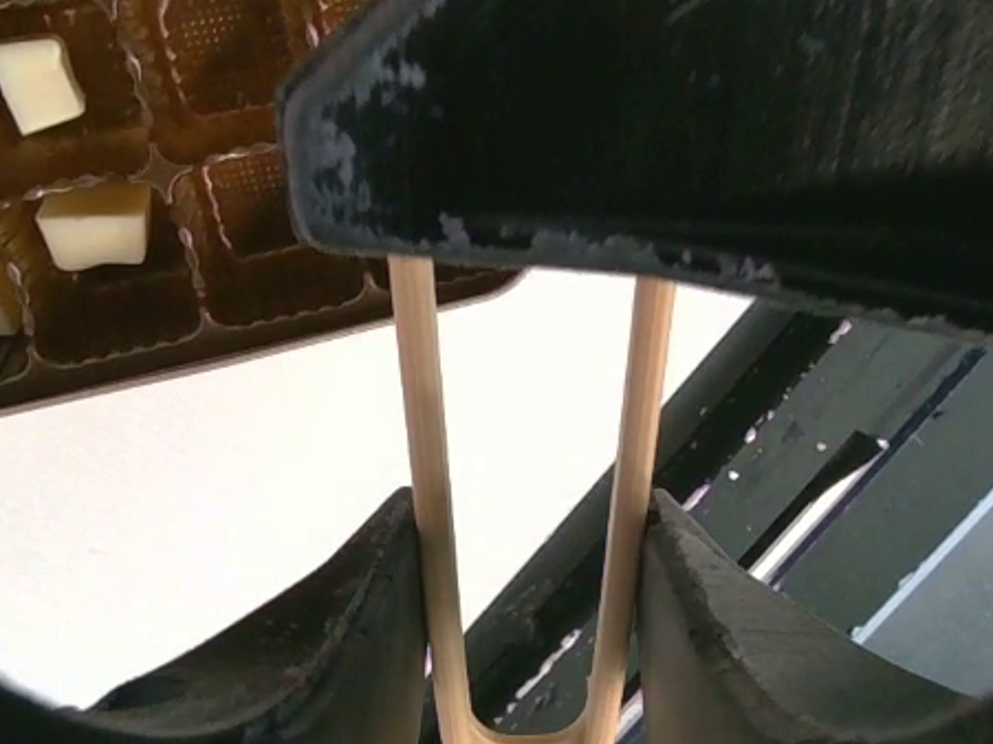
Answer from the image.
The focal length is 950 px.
Query: Would the robot find the cream-white cube near x=40, y=91 narrow enough for its fingers, which open to 3 centimetres? Reply YES or NO.
Result: YES
Query: Camera directions only: what left/right, up/down and forward/back move takes the blocky cream-white chocolate near x=93, y=221 to the cream-white cube near x=40, y=91? Report lengths in cm. Roughly is fine. Count right and down and forward as positive.
Result: (+0, -3, -2)
